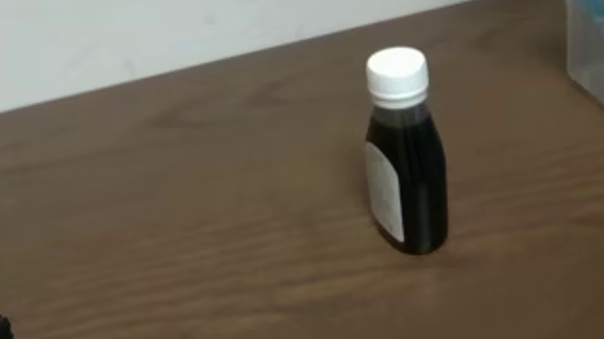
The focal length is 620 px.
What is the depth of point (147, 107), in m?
0.559
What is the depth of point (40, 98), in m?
0.606
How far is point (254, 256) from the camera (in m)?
0.368
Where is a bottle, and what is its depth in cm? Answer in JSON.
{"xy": [402, 151], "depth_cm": 31.4}
